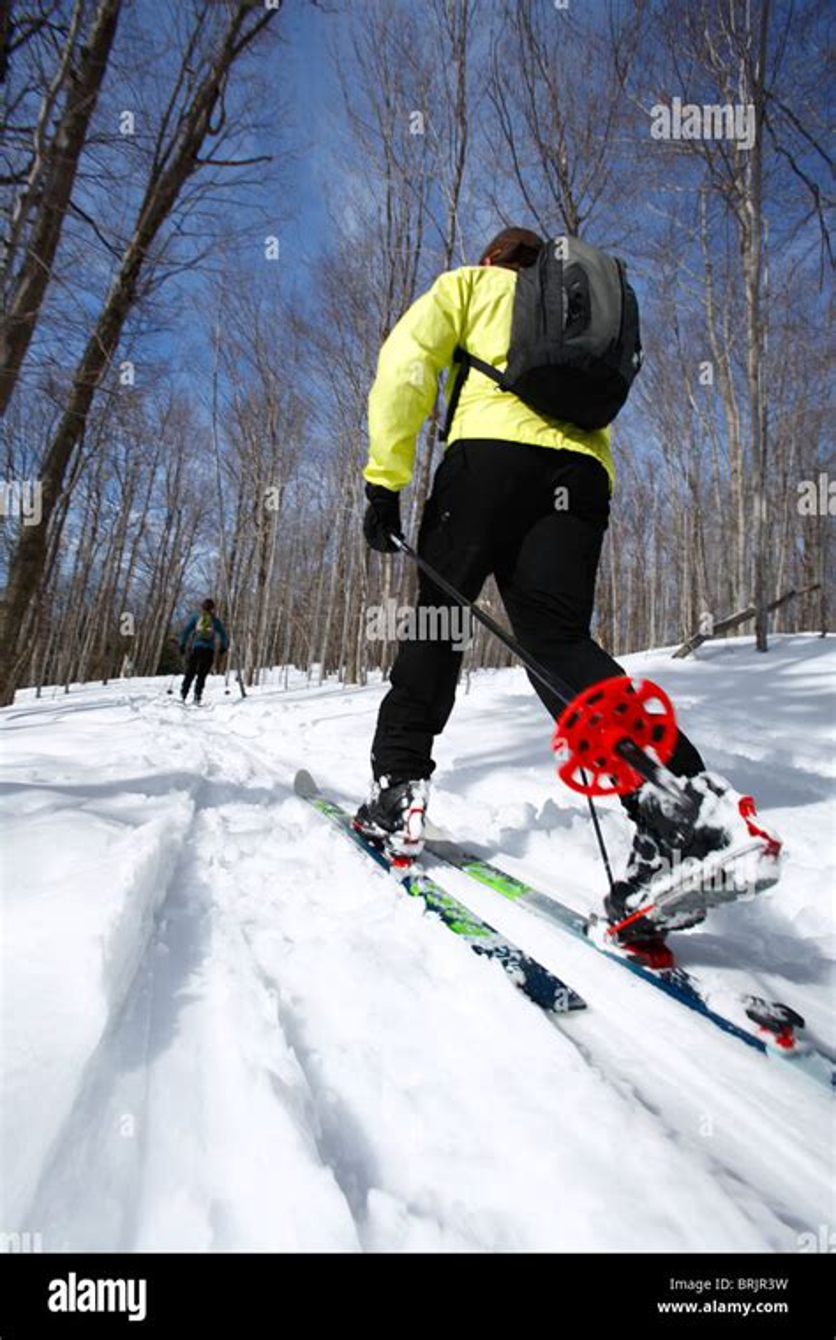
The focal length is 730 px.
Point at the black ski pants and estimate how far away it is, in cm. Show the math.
Position in the image: (531, 580)
Edges: (429, 774), (552, 450)
Span in the image = √((552 - 429)² + (774 - 450)²) = 347 px
True span ≈ 87.2 cm
Distance = focal length · true span / span in the image = 730 · 87.2 / 347 = 183.4 cm
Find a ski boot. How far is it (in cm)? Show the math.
Position in the image: (686, 864)
Edges: (618, 942), (750, 796)
Span in the image = √((750 - 618)² + (942 - 796)²) = 197 px
True span ≈ 38.0 cm
Distance = focal length · true span / span in the image = 730 · 38.0 / 197 = 140.8 cm
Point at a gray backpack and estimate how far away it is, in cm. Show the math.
Position in the image: (567, 337)
Edges: (535, 408), (605, 253)
Span in the image = √((605 - 535)² + (408 - 253)²) = 170 px
True span ≈ 40.7 cm
Distance = focal length · true span / span in the image = 730 · 40.7 / 170 = 174.8 cm
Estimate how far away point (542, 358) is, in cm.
172.0
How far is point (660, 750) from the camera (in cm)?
147.1
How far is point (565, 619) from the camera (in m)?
1.72
